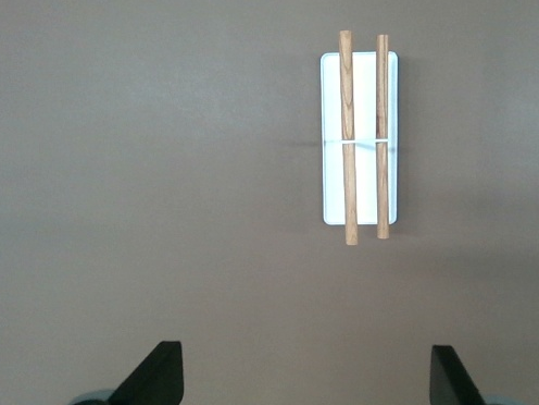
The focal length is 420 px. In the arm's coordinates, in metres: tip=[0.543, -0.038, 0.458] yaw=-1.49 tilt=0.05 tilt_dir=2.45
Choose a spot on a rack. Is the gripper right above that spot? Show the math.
Rack: pixel (360, 135)
Going straight down, the gripper lands at: (337, 215)
Offset right in the image ≈ 0.032 m
Offset up in the image ≈ 0.107 m
Image right, in the arm's axes = (cos(yaw), sin(yaw)) = (cos(-1.49), sin(-1.49)) = (0.081, -0.997)
Image up, in the arm's axes = (-sin(yaw), cos(yaw)) = (0.997, 0.081)
Move = offset right · image right + offset up · image up = 0.032 · (0.081, -0.997) + 0.107 · (0.997, 0.081) = (0.109, -0.023) m
Target = tip + move = (0.543, -0.038) + (0.109, -0.023) = (0.652, -0.061) m
Distance to move = √(0.109² + (-0.023)²) = 0.111 m
Lined up (within 0.02 m)? 0.111 ≥ 0.02, so no
